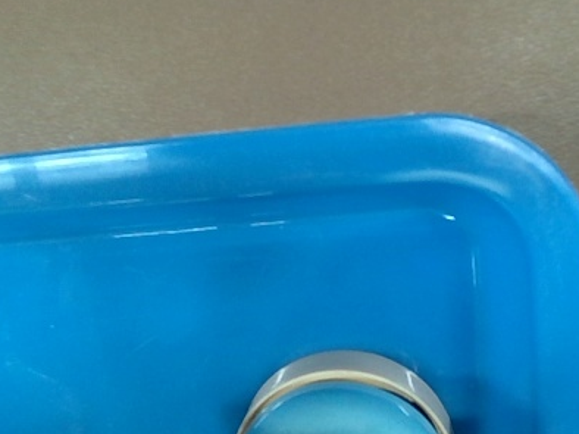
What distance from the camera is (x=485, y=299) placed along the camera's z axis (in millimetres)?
146

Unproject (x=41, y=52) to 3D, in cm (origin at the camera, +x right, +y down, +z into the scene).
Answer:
(-6.7, -4.5, 16.7)

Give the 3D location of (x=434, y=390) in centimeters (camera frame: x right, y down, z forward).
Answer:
(4.1, 4.9, 15.5)

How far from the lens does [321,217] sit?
154 millimetres

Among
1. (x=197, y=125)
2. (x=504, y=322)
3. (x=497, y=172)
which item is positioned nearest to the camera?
(x=497, y=172)

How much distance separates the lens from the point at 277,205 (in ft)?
0.482

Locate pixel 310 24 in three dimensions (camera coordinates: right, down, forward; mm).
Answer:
(6, -50, 152)

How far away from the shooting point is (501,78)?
5.68 inches

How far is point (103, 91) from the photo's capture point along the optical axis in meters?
0.166

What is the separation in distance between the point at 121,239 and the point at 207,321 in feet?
0.110

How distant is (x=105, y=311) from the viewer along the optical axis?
6.79 inches

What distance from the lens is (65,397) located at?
0.588 ft

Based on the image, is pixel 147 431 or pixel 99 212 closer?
pixel 99 212

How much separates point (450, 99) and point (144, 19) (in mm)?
84

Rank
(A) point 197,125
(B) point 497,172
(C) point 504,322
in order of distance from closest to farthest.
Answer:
(B) point 497,172, (C) point 504,322, (A) point 197,125

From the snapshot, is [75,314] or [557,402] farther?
[75,314]

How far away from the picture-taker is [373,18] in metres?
0.149

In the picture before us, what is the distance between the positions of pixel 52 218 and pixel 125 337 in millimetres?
41

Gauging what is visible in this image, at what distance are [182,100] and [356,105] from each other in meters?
0.047

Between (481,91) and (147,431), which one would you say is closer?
(481,91)

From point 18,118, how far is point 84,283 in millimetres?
49

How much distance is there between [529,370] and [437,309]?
0.031 meters

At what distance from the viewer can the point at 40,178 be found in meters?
0.139
